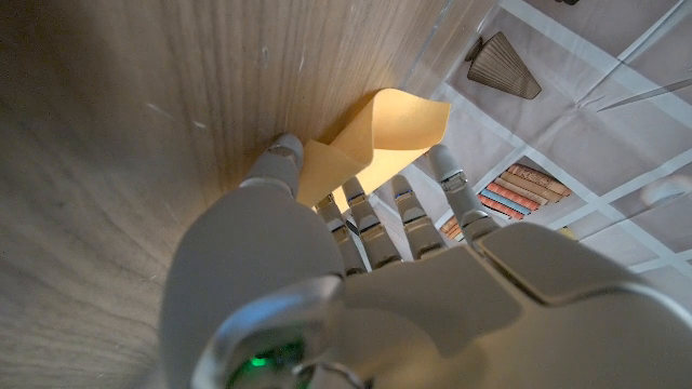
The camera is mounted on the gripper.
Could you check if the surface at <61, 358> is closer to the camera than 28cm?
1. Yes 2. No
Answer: 1. Yes
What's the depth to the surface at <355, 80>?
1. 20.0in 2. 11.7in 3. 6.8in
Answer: 3. 6.8in
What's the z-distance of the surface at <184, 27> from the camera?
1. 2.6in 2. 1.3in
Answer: 1. 2.6in
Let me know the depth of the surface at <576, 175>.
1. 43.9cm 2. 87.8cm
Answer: 1. 43.9cm
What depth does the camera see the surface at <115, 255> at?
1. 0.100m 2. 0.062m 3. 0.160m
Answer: 1. 0.100m
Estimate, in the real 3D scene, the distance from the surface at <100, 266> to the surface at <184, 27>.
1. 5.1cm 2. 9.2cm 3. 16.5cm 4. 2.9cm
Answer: 2. 9.2cm
